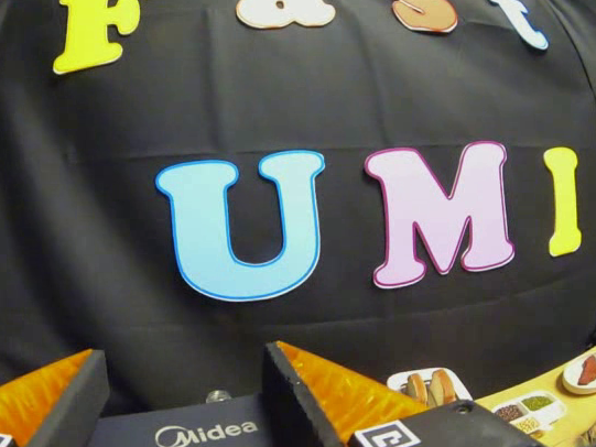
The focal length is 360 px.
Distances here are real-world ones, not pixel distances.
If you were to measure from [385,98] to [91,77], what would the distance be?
665 millimetres

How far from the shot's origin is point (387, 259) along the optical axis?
2.276 ft

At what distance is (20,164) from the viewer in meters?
0.583

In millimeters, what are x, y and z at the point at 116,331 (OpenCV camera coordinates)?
(-345, 257, 605)

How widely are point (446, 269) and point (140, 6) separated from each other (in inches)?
39.63

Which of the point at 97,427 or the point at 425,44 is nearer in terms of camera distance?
the point at 97,427

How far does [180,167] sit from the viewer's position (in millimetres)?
662

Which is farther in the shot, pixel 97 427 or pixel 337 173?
pixel 337 173

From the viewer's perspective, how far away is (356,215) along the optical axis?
693 millimetres

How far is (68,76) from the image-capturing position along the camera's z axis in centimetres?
63.3

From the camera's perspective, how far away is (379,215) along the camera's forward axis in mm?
697

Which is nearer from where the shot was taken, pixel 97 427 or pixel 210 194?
pixel 97 427

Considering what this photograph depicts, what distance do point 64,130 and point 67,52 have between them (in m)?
0.246

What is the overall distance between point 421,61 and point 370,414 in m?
0.822

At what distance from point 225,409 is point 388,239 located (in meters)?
0.601

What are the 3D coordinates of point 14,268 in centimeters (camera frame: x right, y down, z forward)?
(-60.3, 12.8, 58.2)

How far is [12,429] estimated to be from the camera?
59 mm

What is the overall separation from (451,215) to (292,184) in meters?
0.352

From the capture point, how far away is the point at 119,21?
0.646 metres

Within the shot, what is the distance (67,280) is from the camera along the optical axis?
0.594 m

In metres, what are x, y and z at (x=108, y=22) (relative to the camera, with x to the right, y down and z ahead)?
(-0.426, -0.572, 0.642)
